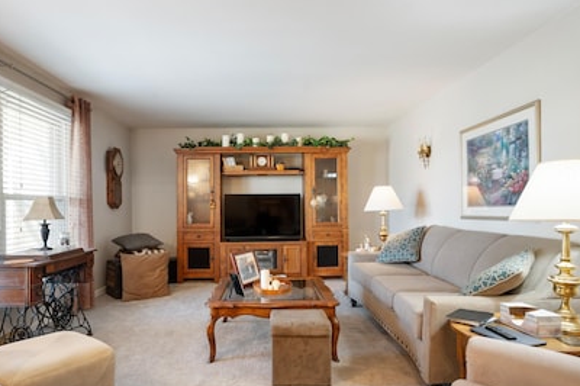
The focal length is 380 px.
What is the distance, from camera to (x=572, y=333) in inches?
69.7

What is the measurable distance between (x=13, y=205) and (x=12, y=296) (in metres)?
0.99

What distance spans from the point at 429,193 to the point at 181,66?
311 centimetres

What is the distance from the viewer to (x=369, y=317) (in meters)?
3.73

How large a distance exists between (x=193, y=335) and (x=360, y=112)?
352cm

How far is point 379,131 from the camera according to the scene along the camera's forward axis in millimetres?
6107

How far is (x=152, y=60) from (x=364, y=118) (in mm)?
3252

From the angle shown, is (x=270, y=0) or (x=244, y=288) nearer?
(x=270, y=0)

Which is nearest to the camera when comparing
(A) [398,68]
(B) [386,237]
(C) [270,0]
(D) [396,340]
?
(C) [270,0]

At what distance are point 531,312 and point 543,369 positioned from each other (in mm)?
547

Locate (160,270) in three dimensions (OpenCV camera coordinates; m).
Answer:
(-1.62, 0.96, 4.53)

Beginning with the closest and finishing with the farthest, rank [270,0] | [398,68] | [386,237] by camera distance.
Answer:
[270,0], [398,68], [386,237]

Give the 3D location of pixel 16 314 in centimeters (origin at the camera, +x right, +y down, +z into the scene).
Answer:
(-236, 104, 307)

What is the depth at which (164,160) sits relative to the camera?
581 cm

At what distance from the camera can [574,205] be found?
66.3 inches

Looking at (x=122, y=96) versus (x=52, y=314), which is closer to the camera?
(x=52, y=314)

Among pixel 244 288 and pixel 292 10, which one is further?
pixel 244 288

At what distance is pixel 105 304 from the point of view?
419cm

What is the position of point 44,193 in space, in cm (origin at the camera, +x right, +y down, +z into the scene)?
(-245, 1, 357)

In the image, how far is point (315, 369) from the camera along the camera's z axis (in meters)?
2.33

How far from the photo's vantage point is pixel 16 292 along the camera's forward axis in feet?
8.36

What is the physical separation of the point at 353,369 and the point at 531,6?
2627 millimetres

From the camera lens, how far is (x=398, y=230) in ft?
17.9
